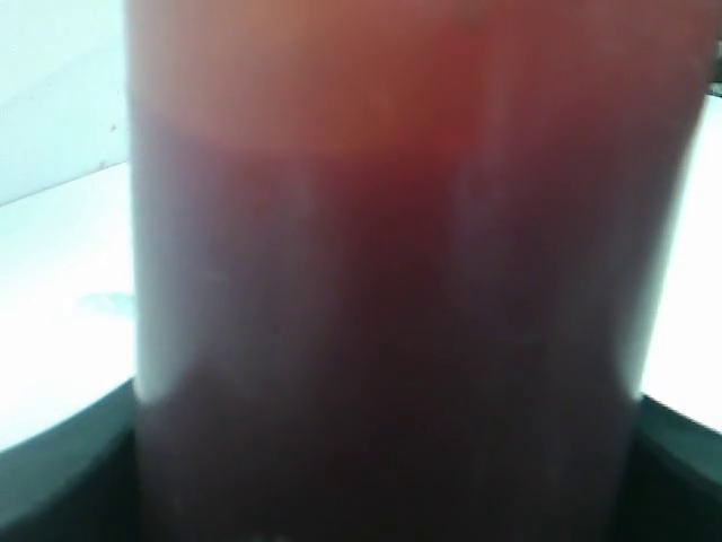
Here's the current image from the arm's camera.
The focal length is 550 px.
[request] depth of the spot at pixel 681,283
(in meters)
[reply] 0.383 m.
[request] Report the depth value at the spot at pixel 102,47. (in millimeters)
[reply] 388 mm.
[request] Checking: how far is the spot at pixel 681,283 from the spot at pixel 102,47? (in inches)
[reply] 16.9 in.
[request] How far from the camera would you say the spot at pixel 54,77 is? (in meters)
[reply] 0.370 m.
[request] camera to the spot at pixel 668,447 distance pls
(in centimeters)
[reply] 7.6 cm.
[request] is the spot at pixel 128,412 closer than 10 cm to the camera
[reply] Yep.
